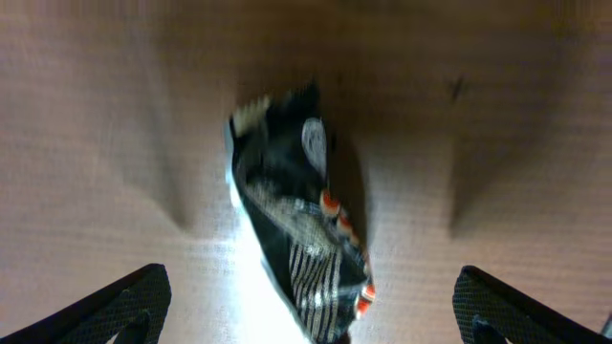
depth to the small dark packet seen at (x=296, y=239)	8 cm
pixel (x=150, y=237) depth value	11 cm
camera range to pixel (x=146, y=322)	8 cm
